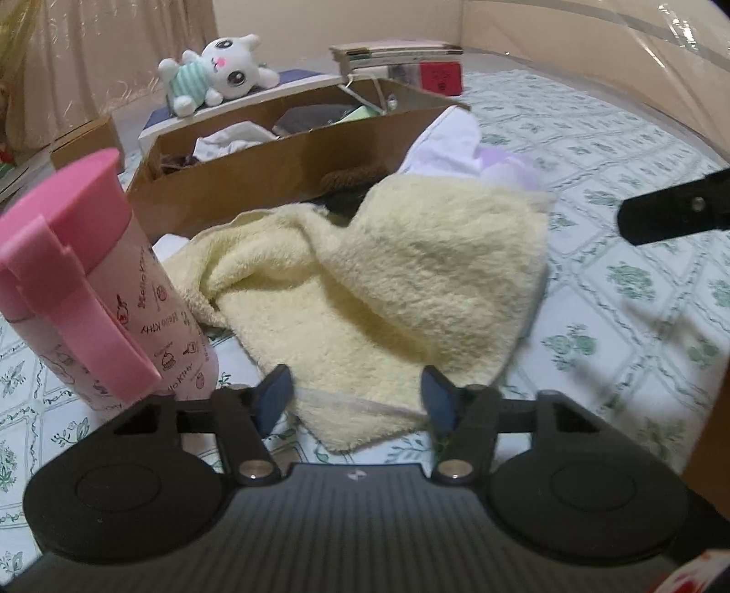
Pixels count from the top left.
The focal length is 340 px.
the spot at pixel (437, 333) distance from viewpoint: 15.3 centimetres.
the spot at pixel (76, 332) distance from viewpoint: 8.8 centimetres.
the spot at pixel (121, 96) distance from viewpoint: 138.9 centimetres.
